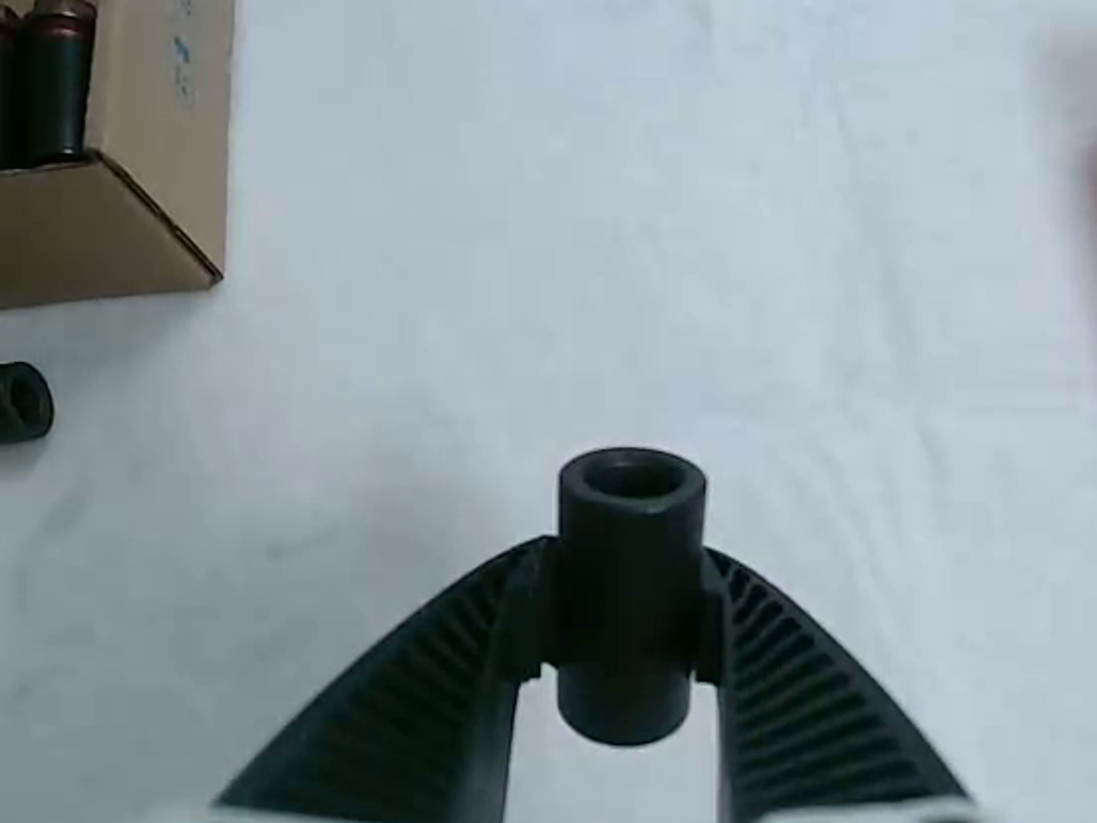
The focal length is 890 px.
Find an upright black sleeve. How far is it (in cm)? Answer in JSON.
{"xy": [630, 509], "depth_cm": 11.9}
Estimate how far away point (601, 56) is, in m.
0.235
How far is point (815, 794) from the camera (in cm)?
8.4
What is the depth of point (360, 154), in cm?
22.7
